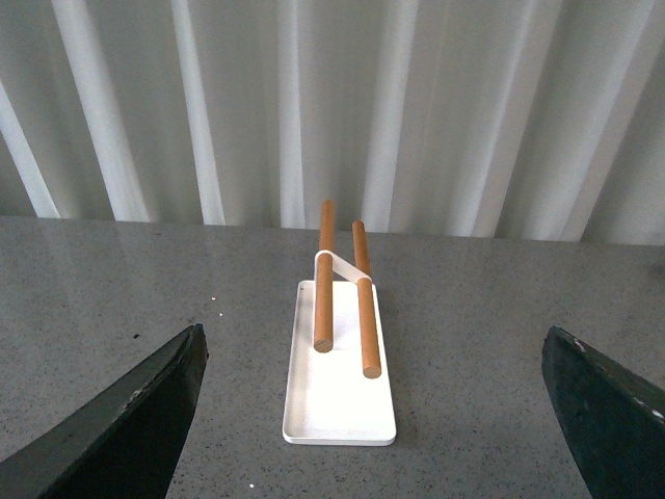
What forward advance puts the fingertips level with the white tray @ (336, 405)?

about 20.3 centimeters

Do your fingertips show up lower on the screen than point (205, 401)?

no

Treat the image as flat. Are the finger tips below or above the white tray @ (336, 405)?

above

